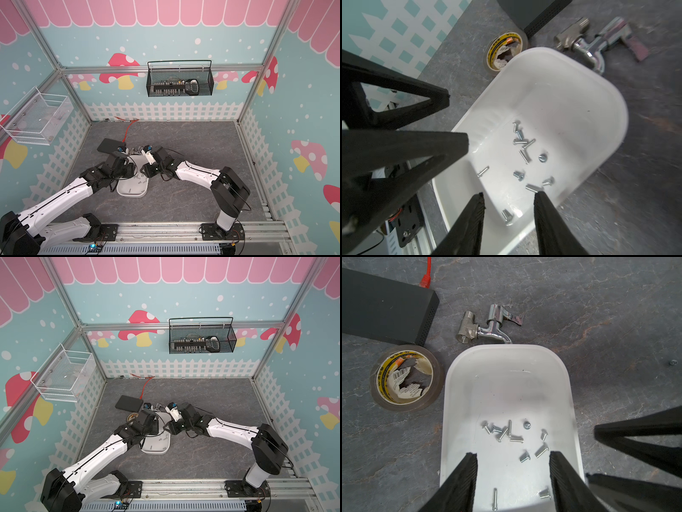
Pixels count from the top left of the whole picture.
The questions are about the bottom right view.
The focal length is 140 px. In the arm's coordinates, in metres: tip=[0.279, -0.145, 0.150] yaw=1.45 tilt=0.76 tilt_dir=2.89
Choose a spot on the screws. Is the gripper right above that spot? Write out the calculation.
Screws: pixel (510, 433)
Spot straight below the gripper: (501, 440)
Offset right in the picture: about 0.013 m
Offset up in the picture: about 0.009 m
Picture right, in the arm's axes = (cos(yaw), sin(yaw)) = (cos(1.45), sin(1.45)) = (0.121, 0.993)
Picture up, in the arm's axes = (-sin(yaw), cos(yaw)) = (-0.993, 0.121)
Move = offset right * picture right + offset up * picture up = 0.013 * (0.121, 0.993) + 0.009 * (-0.993, 0.121) = (-0.007, 0.014) m
New position = tip + move = (0.279, -0.145) + (-0.007, 0.014) = (0.272, -0.131) m
Distance to move = sqrt((-0.007)^2 + 0.014^2) = 0.016 m
Lined up (within 0.02 m)? 0.016 < 0.02, so yes
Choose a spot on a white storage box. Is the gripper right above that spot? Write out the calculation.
White storage box: pixel (504, 389)
Spot straight below the gripper: (501, 440)
Offset right in the picture: about 0.005 m
Offset up in the picture: about 0.077 m
Picture right, in the arm's axes = (cos(yaw), sin(yaw)) = (cos(1.45), sin(1.45)) = (0.121, 0.993)
Picture up, in the arm's axes = (-sin(yaw), cos(yaw)) = (-0.993, 0.121)
Move = offset right * picture right + offset up * picture up = 0.005 * (0.121, 0.993) + 0.077 * (-0.993, 0.121) = (-0.076, 0.014) m
New position = tip + move = (0.279, -0.145) + (-0.076, 0.014) = (0.203, -0.131) m
Distance to move = sqrt((-0.076)^2 + 0.014^2) = 0.077 m
Lined up (within 0.02 m)? 0.077 >= 0.02, so no
